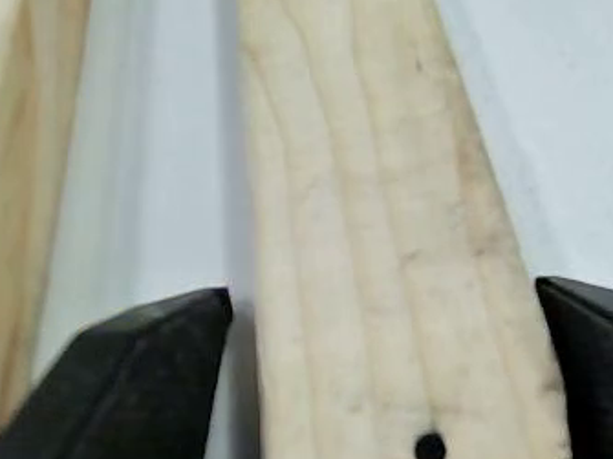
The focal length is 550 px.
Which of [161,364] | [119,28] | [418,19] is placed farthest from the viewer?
[119,28]

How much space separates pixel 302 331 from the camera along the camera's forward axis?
0.254 feet

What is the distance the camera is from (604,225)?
10.7 cm

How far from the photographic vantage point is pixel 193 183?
0.406 feet

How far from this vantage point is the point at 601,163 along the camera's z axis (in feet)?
0.37

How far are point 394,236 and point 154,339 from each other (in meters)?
0.04

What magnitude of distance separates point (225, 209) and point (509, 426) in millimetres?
74

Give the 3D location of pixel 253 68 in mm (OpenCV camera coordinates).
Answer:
(-9, -29, 105)

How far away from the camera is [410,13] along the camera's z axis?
0.346 ft

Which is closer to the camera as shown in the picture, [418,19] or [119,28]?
[418,19]

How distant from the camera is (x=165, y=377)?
2.98 inches

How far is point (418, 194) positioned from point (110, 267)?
65mm

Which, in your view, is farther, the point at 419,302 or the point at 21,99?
the point at 21,99

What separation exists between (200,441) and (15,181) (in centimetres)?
5.9

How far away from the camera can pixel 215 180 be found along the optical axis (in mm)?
124

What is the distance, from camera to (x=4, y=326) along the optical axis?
9.5 centimetres

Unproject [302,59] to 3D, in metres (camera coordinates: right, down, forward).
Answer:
(0.000, -0.031, 0.104)

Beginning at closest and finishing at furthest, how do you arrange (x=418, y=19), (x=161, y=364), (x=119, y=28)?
1. (x=161, y=364)
2. (x=418, y=19)
3. (x=119, y=28)

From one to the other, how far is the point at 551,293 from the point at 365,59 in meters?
0.05

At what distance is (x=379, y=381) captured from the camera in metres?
0.07

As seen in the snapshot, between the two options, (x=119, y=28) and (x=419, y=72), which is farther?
(x=119, y=28)

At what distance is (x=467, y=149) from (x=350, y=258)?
27mm

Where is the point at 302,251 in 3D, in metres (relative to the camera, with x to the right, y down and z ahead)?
(0.000, 0.003, 0.084)
